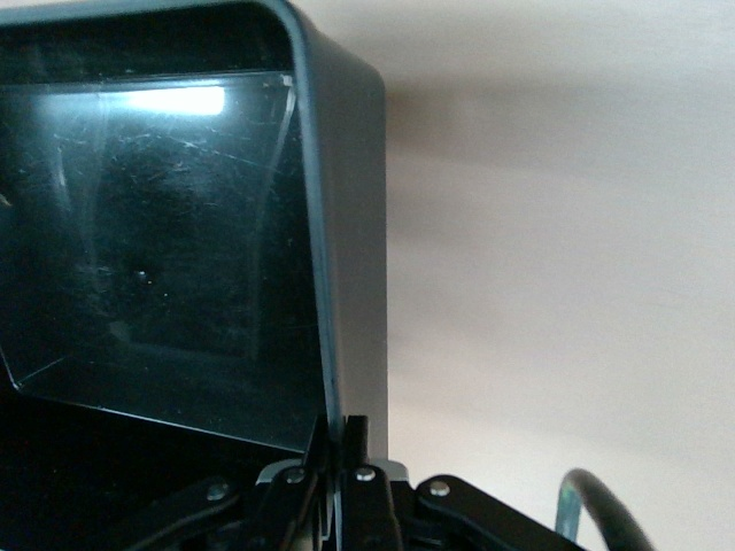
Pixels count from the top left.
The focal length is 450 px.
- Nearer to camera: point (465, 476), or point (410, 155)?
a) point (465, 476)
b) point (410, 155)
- b) point (410, 155)
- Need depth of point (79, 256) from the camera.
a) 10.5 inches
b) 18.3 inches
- a) 10.5 inches
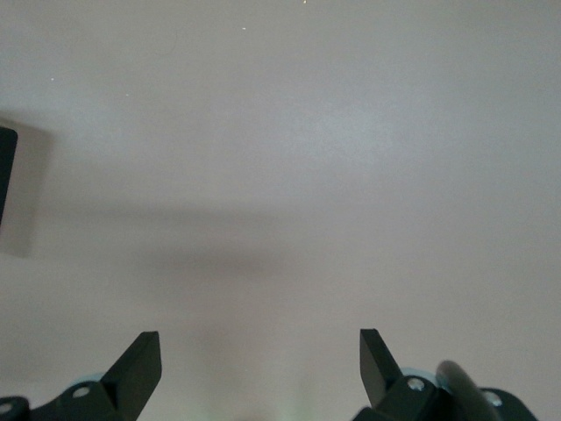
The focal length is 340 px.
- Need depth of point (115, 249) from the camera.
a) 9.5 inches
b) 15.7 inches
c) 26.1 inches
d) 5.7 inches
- c) 26.1 inches
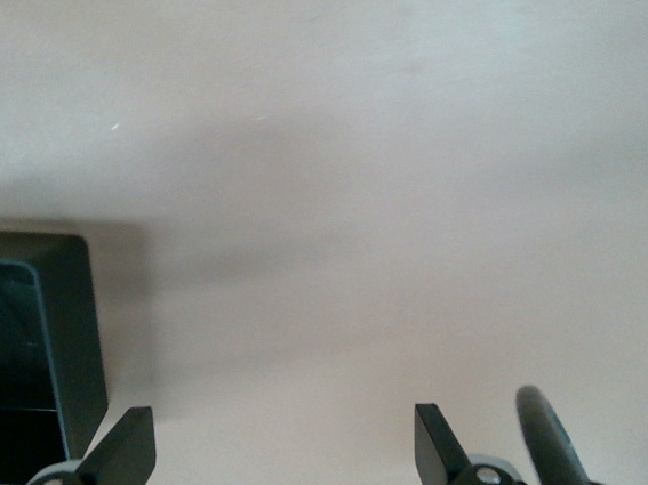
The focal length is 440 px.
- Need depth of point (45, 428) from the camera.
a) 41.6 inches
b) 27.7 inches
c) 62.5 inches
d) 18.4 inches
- d) 18.4 inches
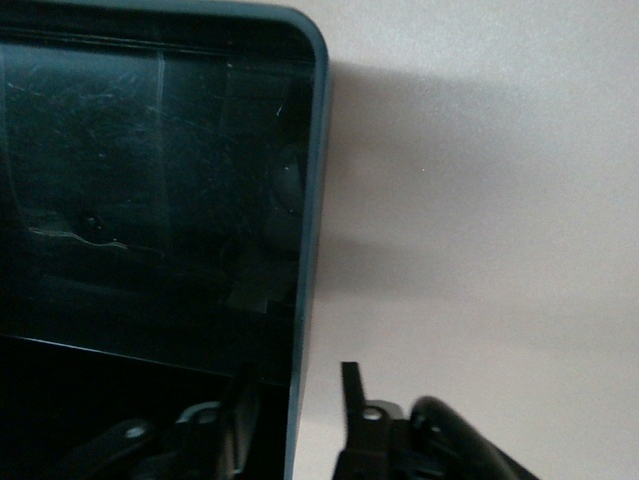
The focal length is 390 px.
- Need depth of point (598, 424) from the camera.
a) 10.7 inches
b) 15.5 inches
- a) 10.7 inches
